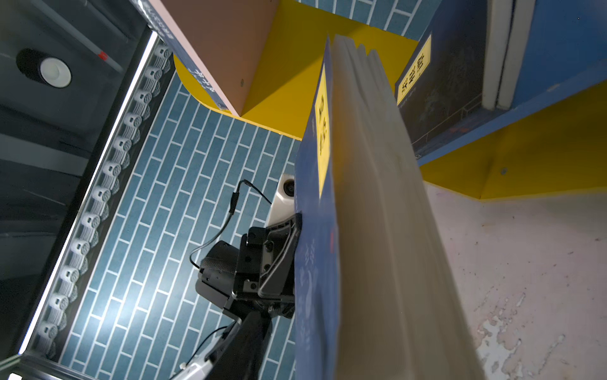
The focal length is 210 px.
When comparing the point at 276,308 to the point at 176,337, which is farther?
the point at 176,337

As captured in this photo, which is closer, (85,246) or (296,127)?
(296,127)

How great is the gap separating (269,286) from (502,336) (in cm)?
27.5

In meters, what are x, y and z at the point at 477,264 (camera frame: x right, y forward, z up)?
(0.244, 0.310, -0.088)

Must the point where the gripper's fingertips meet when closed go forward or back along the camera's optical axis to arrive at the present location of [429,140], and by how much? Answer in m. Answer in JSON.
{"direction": "forward", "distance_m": 0.113}

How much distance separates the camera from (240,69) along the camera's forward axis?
292 mm

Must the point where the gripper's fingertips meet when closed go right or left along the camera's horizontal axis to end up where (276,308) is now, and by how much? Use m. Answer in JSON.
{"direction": "left", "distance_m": 0.034}

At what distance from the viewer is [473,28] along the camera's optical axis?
162 mm

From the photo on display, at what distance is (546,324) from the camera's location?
20.9 centimetres

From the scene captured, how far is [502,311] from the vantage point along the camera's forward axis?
0.254 metres

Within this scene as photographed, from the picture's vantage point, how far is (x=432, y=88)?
213 mm

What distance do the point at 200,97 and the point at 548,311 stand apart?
0.493 m

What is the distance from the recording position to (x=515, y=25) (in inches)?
5.80

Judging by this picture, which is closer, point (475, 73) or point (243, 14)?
point (475, 73)

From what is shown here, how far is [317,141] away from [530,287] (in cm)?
28.4

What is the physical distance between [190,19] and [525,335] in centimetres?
43.2

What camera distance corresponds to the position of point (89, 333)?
618mm

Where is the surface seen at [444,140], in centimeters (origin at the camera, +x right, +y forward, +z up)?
(12.6, 19.7, 5.1)

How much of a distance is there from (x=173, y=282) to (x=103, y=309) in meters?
0.213

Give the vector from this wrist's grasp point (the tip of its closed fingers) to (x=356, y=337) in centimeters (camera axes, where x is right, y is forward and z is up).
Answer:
(1.6, -2.7, 1.0)

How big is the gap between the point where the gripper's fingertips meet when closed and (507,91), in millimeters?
185

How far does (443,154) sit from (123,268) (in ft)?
2.758

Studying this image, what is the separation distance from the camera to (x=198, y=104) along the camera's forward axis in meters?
0.691

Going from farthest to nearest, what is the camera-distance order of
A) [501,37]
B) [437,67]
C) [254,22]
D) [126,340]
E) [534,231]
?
[126,340], [254,22], [534,231], [437,67], [501,37]

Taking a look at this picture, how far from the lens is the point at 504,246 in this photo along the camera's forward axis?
27.8 cm

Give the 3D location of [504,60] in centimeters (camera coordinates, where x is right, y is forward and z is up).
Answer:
(13.4, 14.7, 8.9)

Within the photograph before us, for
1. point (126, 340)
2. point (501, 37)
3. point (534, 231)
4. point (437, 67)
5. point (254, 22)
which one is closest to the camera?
point (501, 37)
